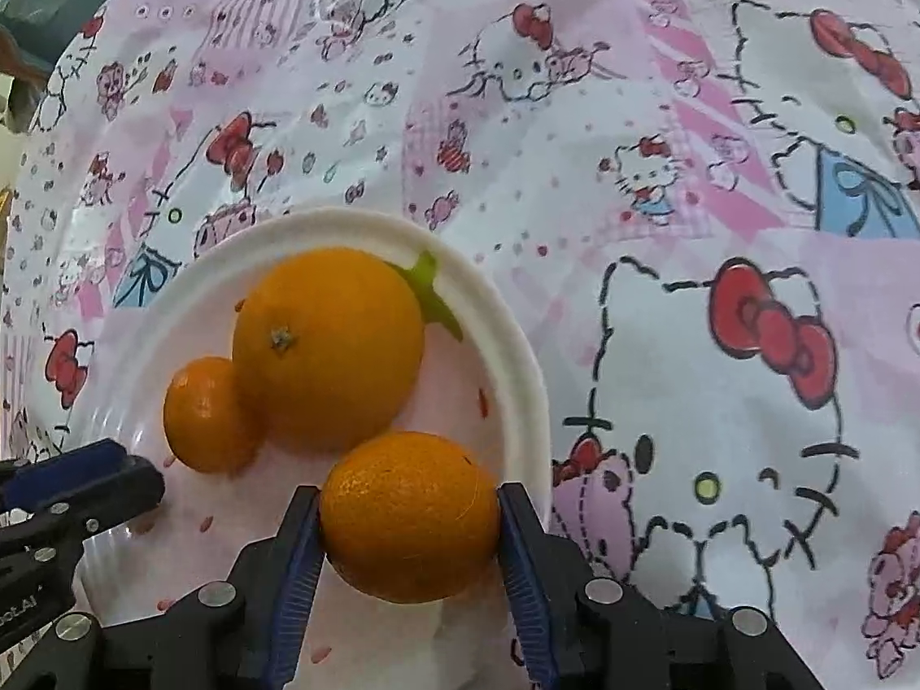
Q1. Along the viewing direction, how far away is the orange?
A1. 4in

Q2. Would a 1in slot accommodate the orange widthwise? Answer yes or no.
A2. No

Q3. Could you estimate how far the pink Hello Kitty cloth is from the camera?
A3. 5in

